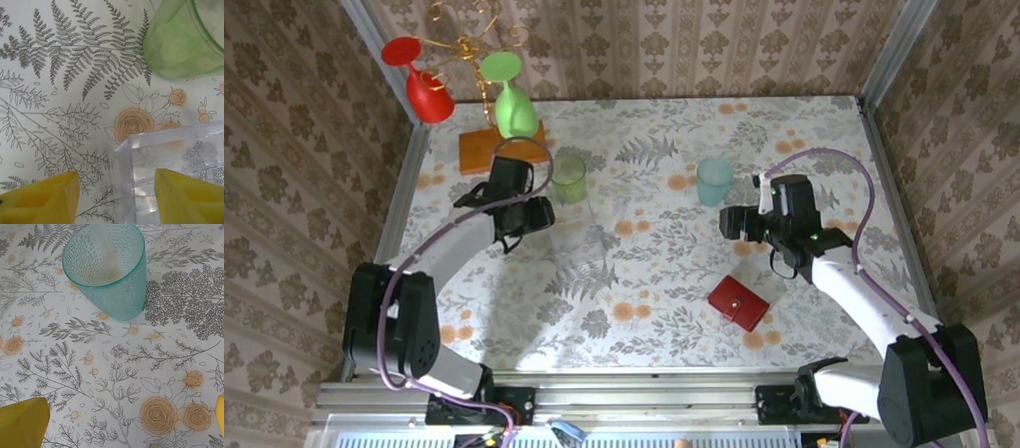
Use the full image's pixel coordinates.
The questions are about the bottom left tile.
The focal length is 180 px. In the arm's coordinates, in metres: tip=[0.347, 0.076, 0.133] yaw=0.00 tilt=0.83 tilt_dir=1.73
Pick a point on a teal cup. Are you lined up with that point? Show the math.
Teal cup: pixel (108, 268)
Where the gripper would land, going straight down: (151, 406)
Offset right in the picture ≈ -0.039 m
Offset up in the picture ≈ 0.159 m
Picture right, in the arm's axes = (cos(yaw), sin(yaw)) = (cos(0.00), sin(0.00)) = (1.000, 0.000)
Picture up, in the arm's axes = (-sin(yaw), cos(yaw)) = (0.000, 1.000)
Move = offset right · picture right + offset up · picture up = -0.039 · (1.000, 0.000) + 0.159 · (0.000, 1.000) = (-0.039, 0.159) m
New position = tip + move = (0.347, 0.076) + (-0.039, 0.159) = (0.308, 0.235) m
Distance to move = √((-0.039)² + 0.159²) = 0.164 m
Lined up (within 0.02 m)? 0.164 ≥ 0.02, so no
